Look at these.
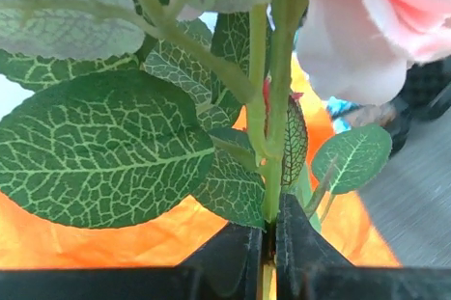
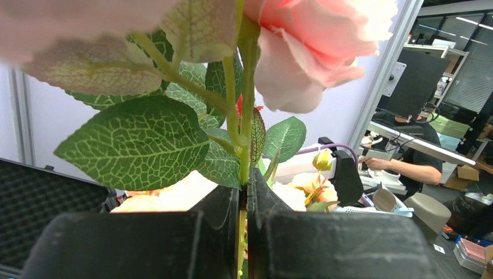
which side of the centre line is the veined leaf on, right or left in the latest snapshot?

left

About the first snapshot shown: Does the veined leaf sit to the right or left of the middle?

left

